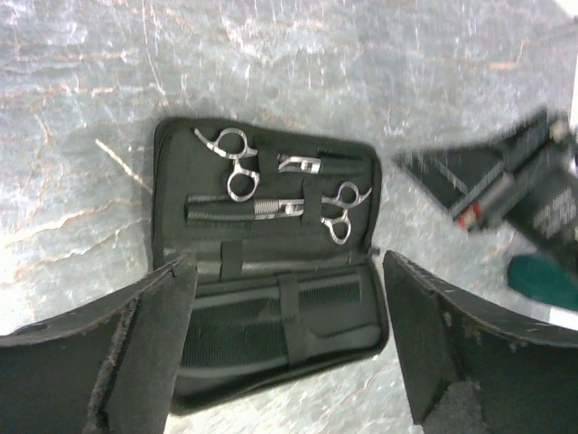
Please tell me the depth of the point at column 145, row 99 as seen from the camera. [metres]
About 0.248 metres.
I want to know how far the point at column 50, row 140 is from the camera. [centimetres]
About 21.9 centimetres.
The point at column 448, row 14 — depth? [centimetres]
It's roughly 43.0 centimetres from the lens.
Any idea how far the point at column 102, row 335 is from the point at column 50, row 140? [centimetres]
The distance is about 19.5 centimetres.
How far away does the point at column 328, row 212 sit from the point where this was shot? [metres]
I'd say 0.332 metres.
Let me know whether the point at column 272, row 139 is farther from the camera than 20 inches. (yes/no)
No.
